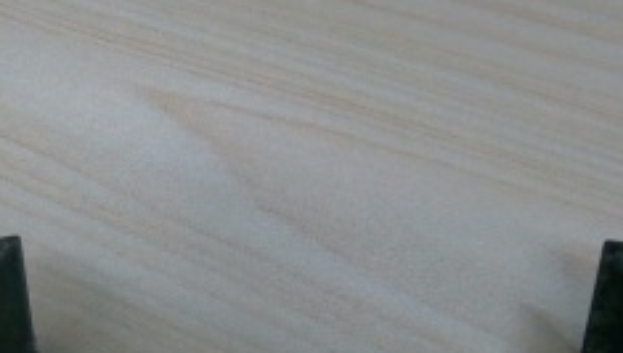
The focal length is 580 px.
the spot at pixel (263,134) depth (from camera) (cm) ... 11.9
viewer distance to the spot at pixel (359,298) (cm) ... 10.2
sensor-to-spot at pixel (459,256) distance (cm) ... 10.8
